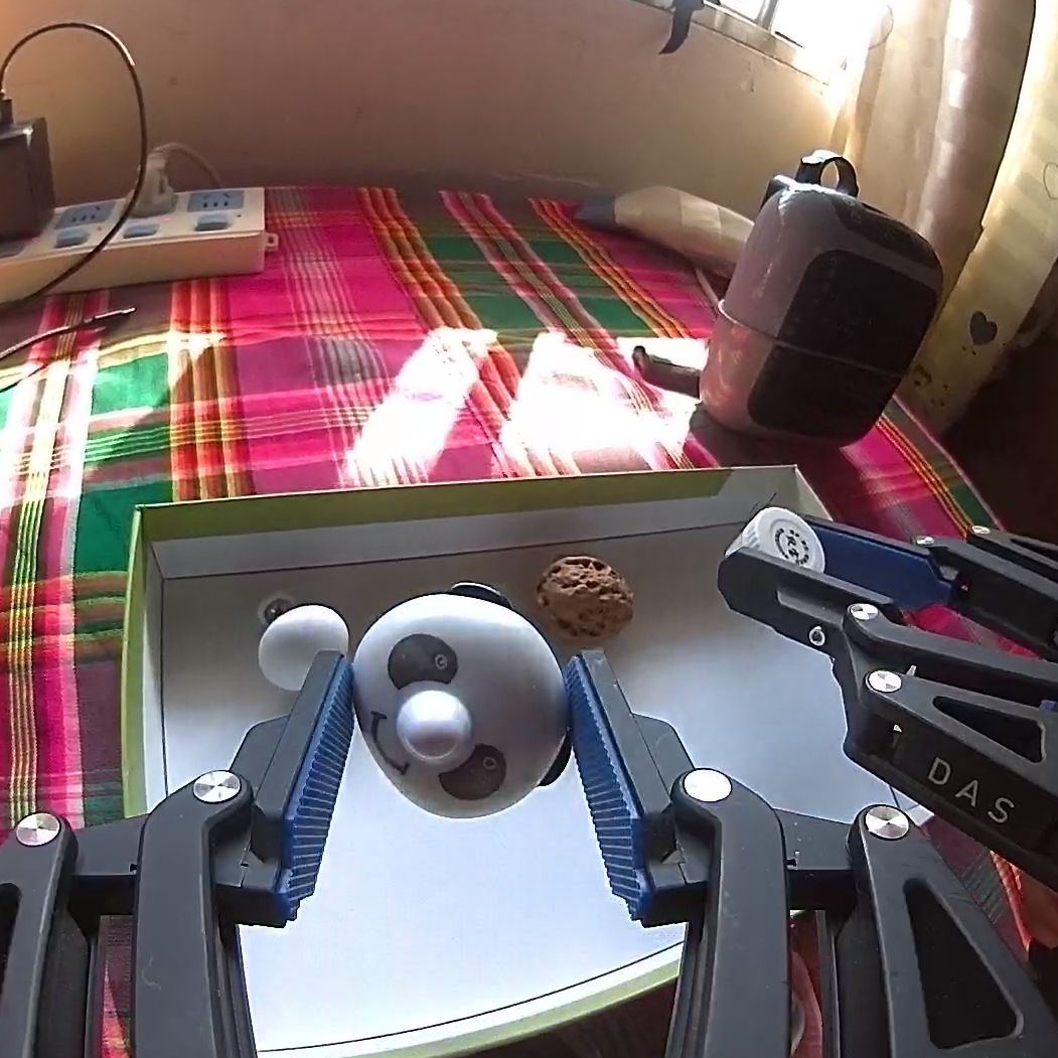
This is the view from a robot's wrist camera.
Would pulling the brown wrinkled walnut seen at <585, 599> toward the white ball seen at <310, 631> mean dragging it to the left in the image?
Answer: yes
A vertical partition drawn in the image halfway between the white ball seen at <310, 631> and the brown wrinkled walnut seen at <585, 599> splits the picture in two. Which part holds the white ball seen at <310, 631>: right or left?
Answer: left
